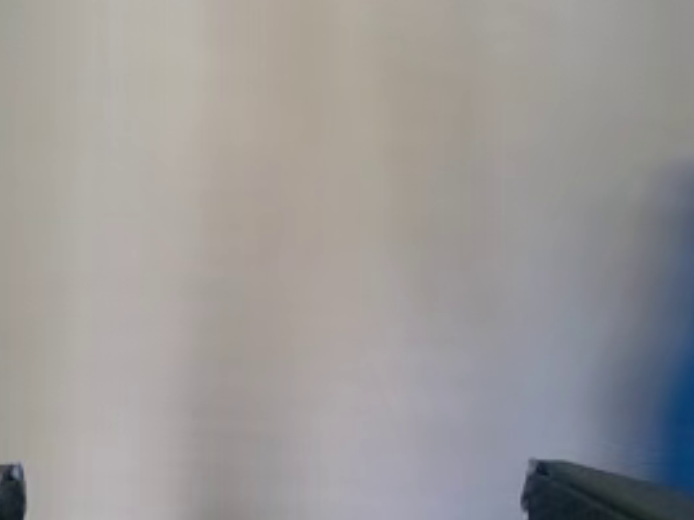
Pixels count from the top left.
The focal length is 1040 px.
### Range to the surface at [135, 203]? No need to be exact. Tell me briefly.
Close to 18 centimetres.

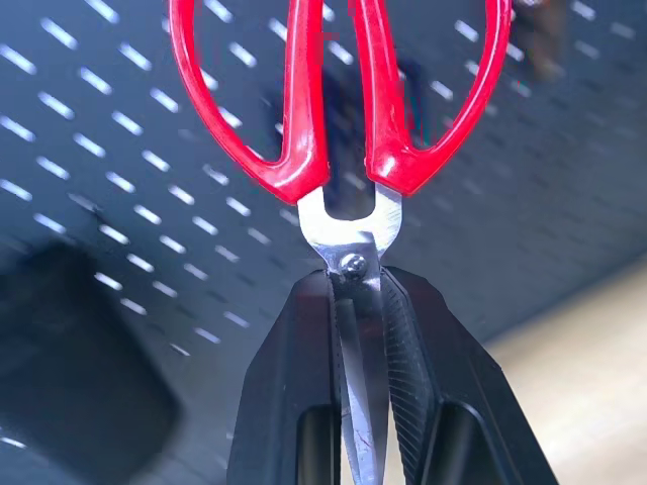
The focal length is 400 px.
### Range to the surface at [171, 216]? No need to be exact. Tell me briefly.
Close to 23 centimetres.

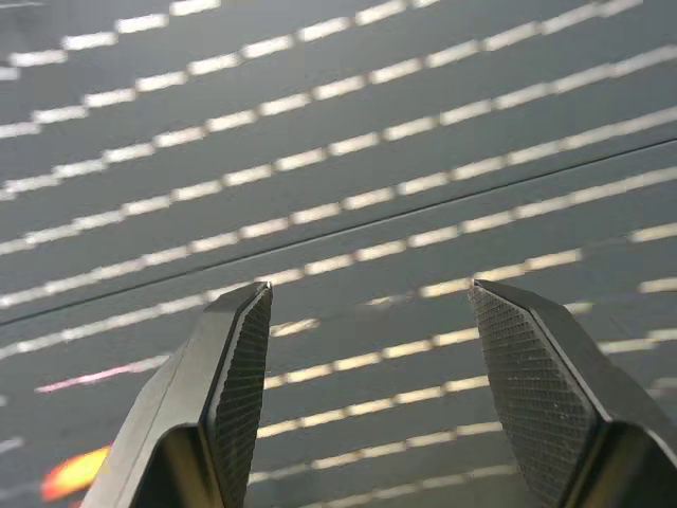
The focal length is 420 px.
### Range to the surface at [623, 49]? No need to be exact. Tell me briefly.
Close to 17 centimetres.

